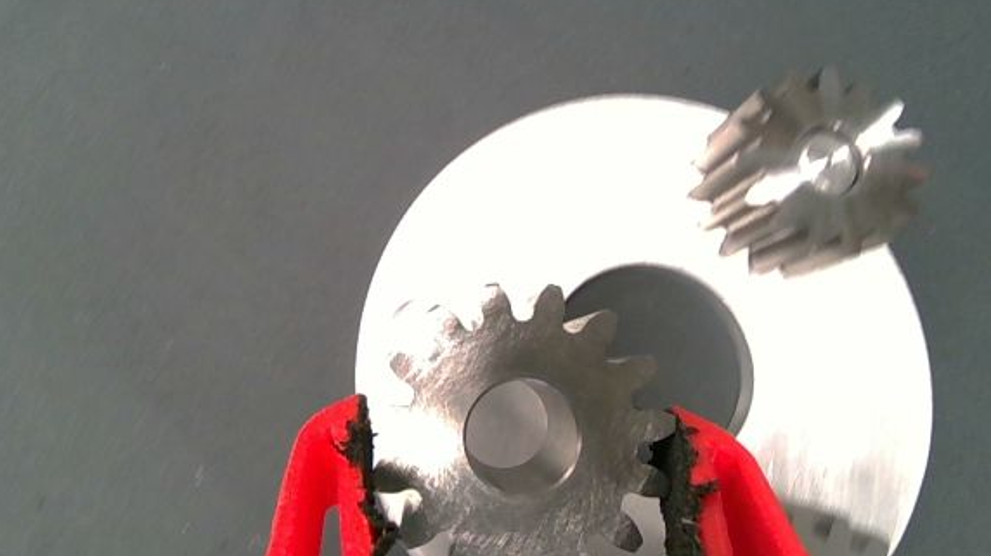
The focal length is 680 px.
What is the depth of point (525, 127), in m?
0.17
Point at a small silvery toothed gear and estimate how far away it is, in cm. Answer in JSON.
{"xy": [808, 182], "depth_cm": 13.8}
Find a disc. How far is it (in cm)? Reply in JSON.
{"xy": [569, 194], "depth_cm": 16.4}
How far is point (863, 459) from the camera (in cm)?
15.5
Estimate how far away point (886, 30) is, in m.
0.19
